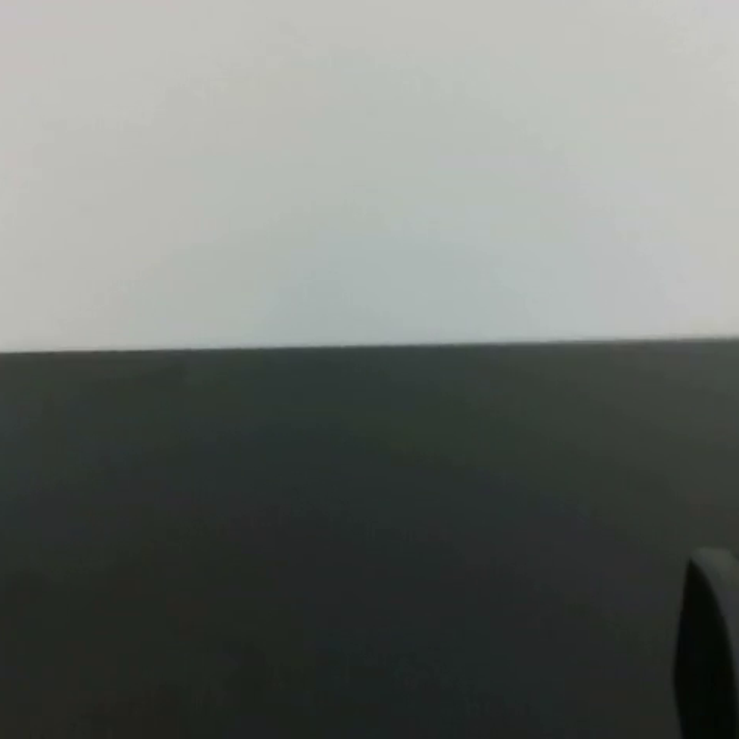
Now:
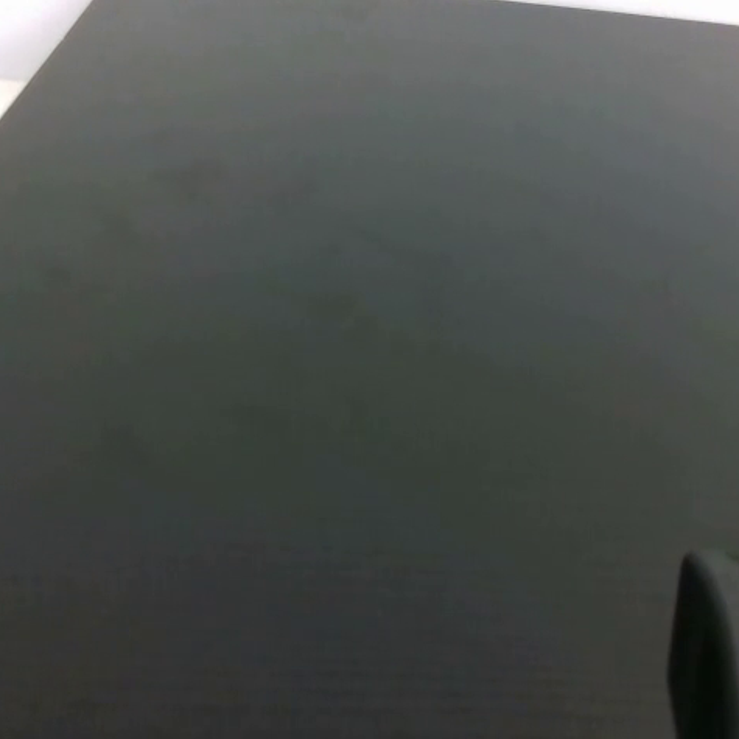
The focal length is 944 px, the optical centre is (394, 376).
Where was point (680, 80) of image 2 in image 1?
[461, 416]
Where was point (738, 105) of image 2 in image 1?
[512, 436]
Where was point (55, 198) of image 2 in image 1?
out of view
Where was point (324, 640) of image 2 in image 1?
out of view
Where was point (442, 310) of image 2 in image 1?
[255, 714]
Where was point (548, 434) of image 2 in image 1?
out of view
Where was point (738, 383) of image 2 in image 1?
out of view
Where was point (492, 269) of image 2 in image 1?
[301, 656]
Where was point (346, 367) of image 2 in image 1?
out of view
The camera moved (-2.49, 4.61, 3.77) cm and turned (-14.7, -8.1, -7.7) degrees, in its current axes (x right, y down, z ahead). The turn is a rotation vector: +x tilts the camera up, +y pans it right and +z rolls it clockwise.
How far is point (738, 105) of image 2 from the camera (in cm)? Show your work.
In image 1: (512, 436)
Lens distortion: small
Corrected for the turn = (512, 436) rotated by (14.7, 8.1, 7.7) degrees = (661, 215)
Parallax in y = 215 - 105 = 110 px
Pixels from centre = 215 - 376 = -161 px
Depth = (focal length × move down - pixels from centre × move ahead) / parallax = (944 × 4.61 - (-161) × 3.77) / 110 = (4351.84 - (-606.97)) / 110 = 4958.81 / 110 = 45.1 cm
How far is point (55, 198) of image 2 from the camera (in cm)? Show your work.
In image 1: out of view, so can't triangulate
Depth by eye ≈ 34.1 cm
